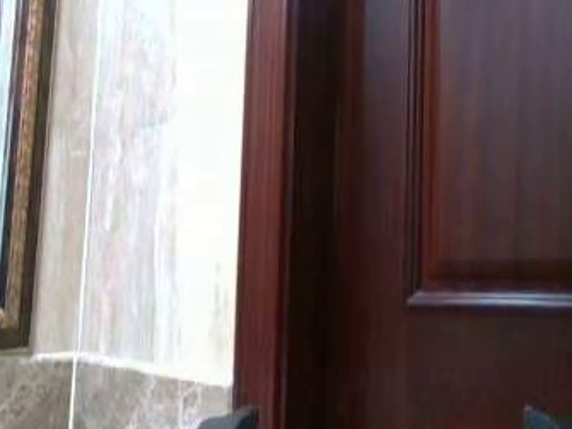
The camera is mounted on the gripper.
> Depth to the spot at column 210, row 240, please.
approximately 829 millimetres
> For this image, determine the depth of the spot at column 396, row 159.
approximately 758 millimetres
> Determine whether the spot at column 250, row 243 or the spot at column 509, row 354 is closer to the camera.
the spot at column 509, row 354
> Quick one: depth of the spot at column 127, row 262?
approximately 942 millimetres
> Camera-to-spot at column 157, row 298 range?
approximately 883 millimetres
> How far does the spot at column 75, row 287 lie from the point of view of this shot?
approximately 1006 millimetres
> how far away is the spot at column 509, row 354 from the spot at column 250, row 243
approximately 348 millimetres
